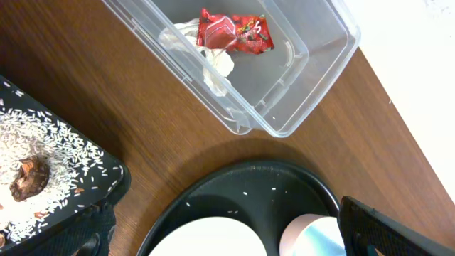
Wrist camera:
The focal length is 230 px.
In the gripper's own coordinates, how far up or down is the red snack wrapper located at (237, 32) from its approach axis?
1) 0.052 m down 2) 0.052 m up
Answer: 2
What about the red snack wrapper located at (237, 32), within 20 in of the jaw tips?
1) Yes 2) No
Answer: 1
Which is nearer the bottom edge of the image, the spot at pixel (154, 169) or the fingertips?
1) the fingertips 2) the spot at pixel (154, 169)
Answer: 1
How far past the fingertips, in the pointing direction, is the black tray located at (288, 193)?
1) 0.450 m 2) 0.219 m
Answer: 2
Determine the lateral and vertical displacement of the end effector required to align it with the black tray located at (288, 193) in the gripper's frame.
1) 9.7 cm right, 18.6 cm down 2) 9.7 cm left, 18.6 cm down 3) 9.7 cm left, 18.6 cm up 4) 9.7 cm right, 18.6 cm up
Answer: 1
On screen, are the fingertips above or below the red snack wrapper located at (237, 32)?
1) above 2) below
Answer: 2
